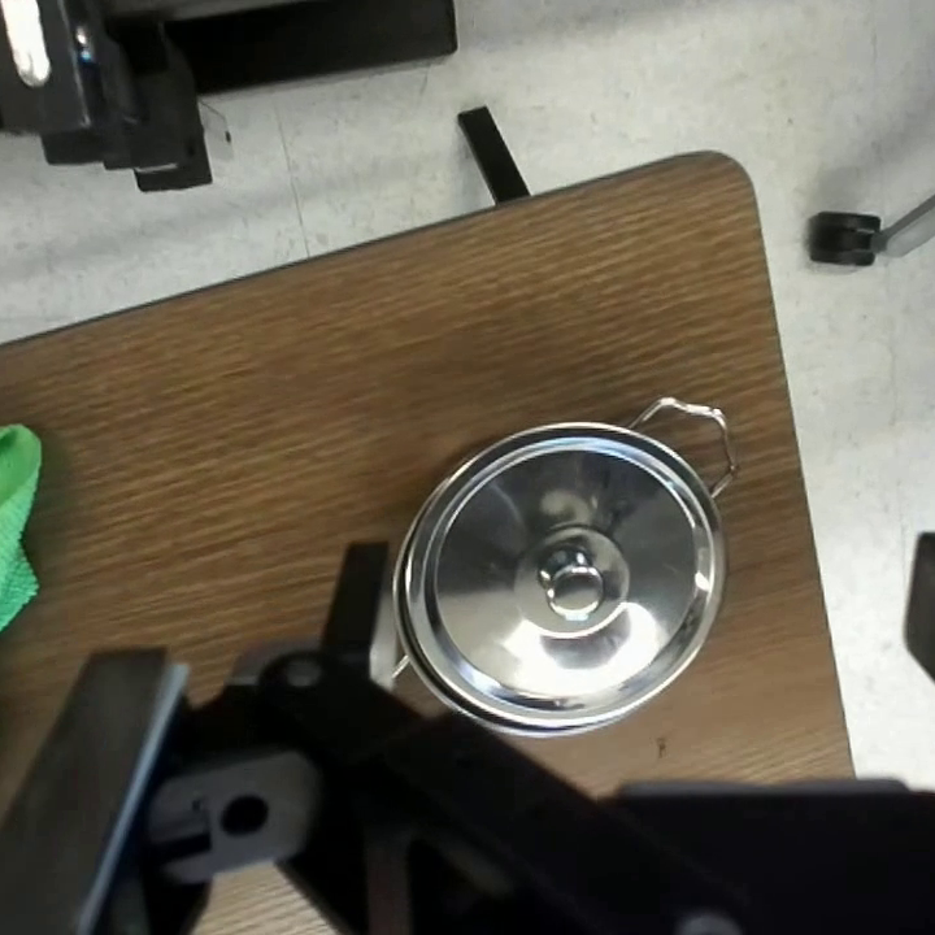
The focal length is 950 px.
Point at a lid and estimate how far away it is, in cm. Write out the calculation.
Location: (507, 560)
Edges: (422, 508), (701, 647)
Size in pixels = √((701 − 422)² + (647 − 508)²) = 312 px
Physical size ≈ 9.6 cm
Distance from the camera = focal length × physical size ÷ size in pixels = 950 × 9.6 ÷ 312 = 29.2 cm
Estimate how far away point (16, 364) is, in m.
0.289
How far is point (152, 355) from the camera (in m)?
0.293
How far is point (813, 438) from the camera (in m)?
1.019
